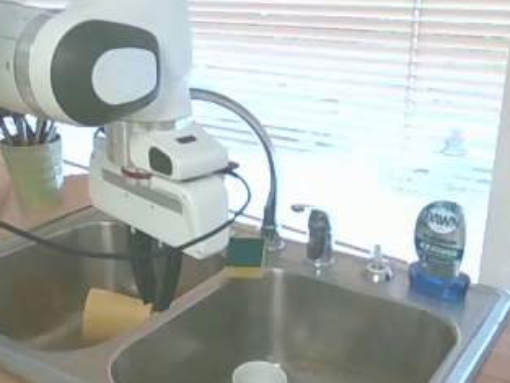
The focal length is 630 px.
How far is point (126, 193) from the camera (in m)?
0.675
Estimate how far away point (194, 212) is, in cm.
59.1
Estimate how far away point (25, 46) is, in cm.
51.1
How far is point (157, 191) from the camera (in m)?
0.637
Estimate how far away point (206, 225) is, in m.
0.601
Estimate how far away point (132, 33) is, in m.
0.527
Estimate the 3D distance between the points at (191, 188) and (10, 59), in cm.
18.6
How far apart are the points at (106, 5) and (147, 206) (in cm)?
20.1
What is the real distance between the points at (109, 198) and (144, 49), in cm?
21.4
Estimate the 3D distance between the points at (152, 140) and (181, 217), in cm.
7.8
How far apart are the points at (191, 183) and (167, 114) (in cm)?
6.9
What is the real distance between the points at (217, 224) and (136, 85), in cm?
15.1
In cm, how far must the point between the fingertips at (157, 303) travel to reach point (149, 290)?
1.8
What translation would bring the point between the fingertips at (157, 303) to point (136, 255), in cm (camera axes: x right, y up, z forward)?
-2.1, 5.6, -1.8
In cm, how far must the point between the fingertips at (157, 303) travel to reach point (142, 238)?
8.3
